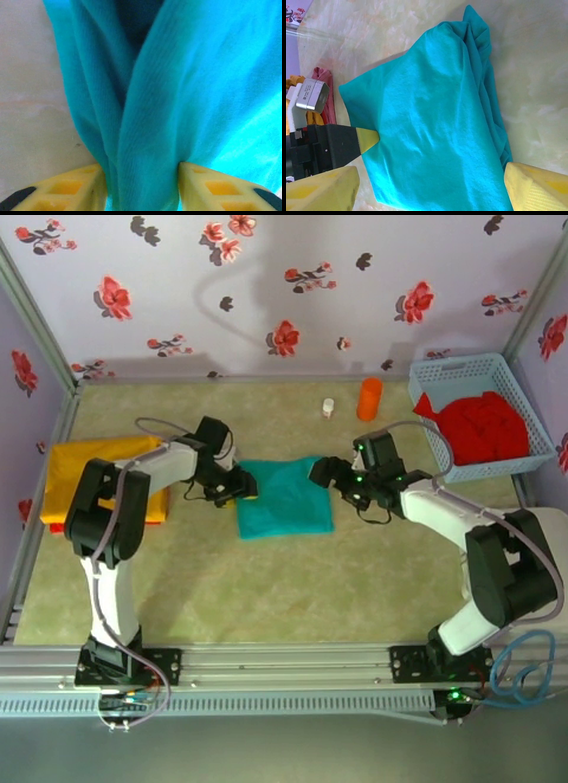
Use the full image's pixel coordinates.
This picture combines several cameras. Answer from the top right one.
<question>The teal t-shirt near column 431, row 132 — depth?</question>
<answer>17.9cm.</answer>
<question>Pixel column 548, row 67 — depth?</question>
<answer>12.9cm.</answer>
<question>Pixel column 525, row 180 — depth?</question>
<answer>7.5cm.</answer>
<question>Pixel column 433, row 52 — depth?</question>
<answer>16.5cm.</answer>
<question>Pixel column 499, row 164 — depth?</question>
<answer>13.5cm.</answer>
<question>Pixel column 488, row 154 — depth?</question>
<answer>13.6cm.</answer>
